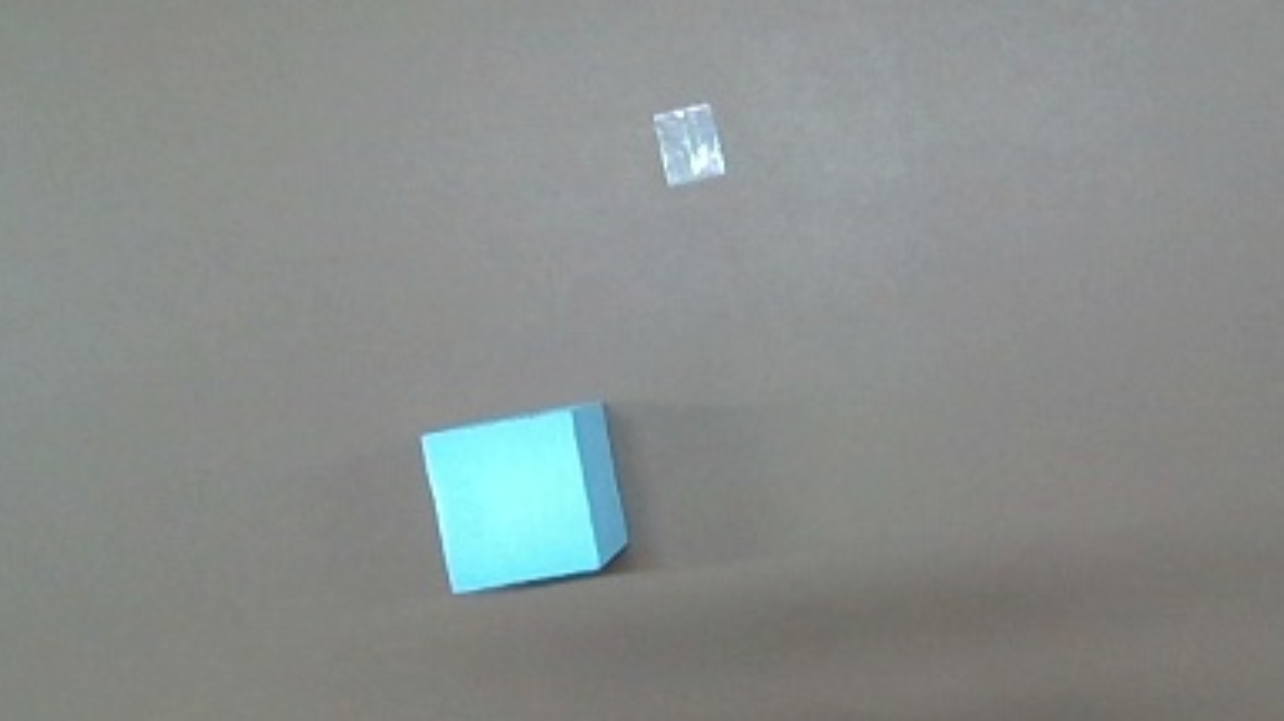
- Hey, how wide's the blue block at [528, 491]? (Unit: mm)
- 69 mm.
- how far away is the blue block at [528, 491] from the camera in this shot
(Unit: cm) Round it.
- 48 cm.
